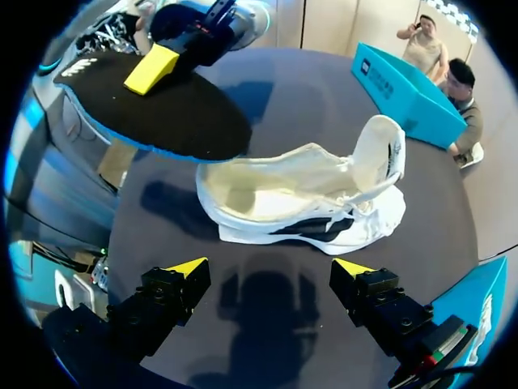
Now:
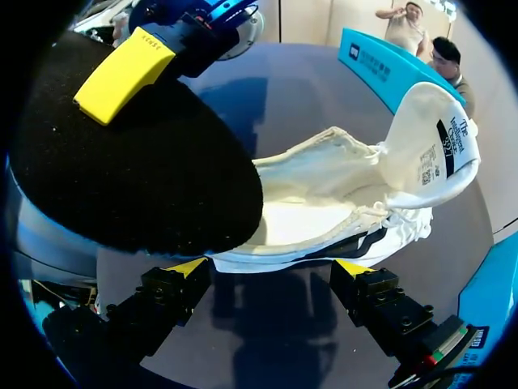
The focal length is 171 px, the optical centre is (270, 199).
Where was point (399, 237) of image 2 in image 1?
[365, 231]
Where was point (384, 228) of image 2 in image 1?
[349, 220]
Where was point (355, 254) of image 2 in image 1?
[325, 237]
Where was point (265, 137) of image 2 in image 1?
[272, 138]
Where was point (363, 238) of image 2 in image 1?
[330, 224]
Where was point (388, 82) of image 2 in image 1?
[391, 100]
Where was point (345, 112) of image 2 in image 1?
[344, 123]
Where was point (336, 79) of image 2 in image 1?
[344, 91]
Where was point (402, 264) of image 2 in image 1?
[372, 259]
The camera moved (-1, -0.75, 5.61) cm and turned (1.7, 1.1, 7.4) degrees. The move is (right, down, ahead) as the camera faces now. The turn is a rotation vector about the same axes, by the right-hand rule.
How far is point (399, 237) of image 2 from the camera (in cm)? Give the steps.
Same point in image 1: (365, 231)
Lens distortion: too large to triangulate
Depth by eye ≈ 13.3 cm
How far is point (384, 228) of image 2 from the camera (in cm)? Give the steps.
Same point in image 1: (349, 220)
Lens distortion: too large to triangulate
Depth by eye ≈ 12.5 cm
